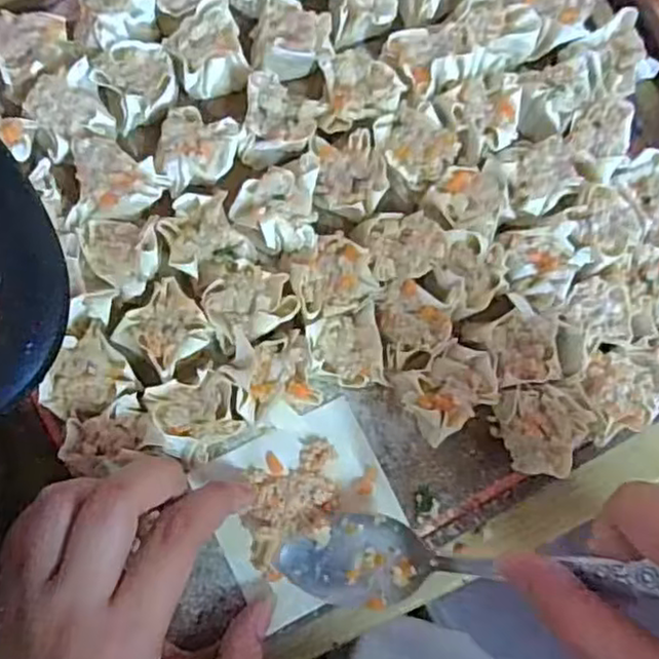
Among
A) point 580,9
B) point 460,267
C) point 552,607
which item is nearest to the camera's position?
point 552,607

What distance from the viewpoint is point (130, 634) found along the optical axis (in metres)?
0.224

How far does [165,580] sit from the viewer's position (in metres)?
0.232

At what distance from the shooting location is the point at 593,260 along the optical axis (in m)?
0.320

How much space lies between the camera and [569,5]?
34.0 cm

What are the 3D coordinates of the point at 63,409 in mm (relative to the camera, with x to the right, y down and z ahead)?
(-105, 32, 263)

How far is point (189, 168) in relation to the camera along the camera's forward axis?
29.1 cm

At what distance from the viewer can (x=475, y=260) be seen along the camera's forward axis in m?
0.306

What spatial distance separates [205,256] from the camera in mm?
288

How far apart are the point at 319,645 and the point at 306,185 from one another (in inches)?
7.91

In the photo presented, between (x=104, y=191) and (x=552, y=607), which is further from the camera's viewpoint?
(x=104, y=191)

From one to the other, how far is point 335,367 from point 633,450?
0.167 meters

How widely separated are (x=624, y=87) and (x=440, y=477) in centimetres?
19.9

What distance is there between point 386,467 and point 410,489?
1.4 cm

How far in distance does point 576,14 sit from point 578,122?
0.053 m

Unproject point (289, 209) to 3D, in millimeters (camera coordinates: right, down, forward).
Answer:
(-18, -50, 297)

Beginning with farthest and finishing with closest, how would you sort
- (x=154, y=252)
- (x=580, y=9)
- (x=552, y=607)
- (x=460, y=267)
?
1. (x=580, y=9)
2. (x=460, y=267)
3. (x=154, y=252)
4. (x=552, y=607)

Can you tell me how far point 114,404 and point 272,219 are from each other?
101mm

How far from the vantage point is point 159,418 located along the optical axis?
0.267 m

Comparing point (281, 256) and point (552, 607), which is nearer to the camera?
point (552, 607)

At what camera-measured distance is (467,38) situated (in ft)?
1.066

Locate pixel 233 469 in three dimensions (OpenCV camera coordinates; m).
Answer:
(-0.041, 0.060, 0.288)

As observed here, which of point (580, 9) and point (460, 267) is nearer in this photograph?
point (460, 267)
